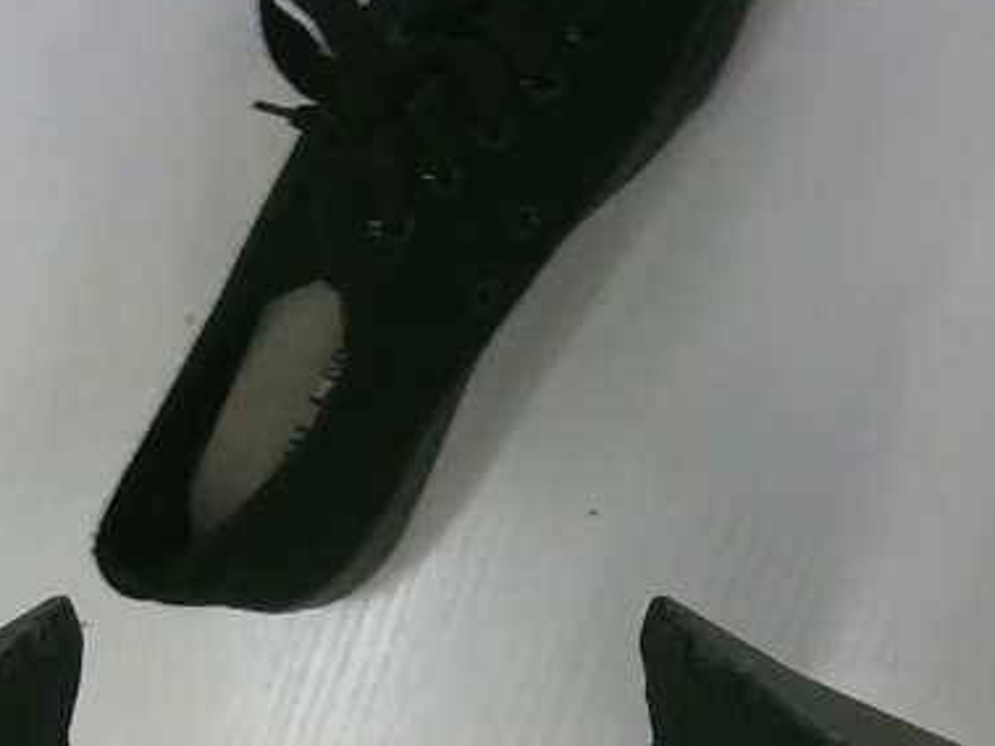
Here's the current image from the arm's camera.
Measured along the approach axis, the fingertips are short of the black shoe located at <550, 19> by one hundred forty-seven millimetres.
The left-right offset of the black shoe located at <550, 19> with respect to the end effector is forty-four millimetres right.
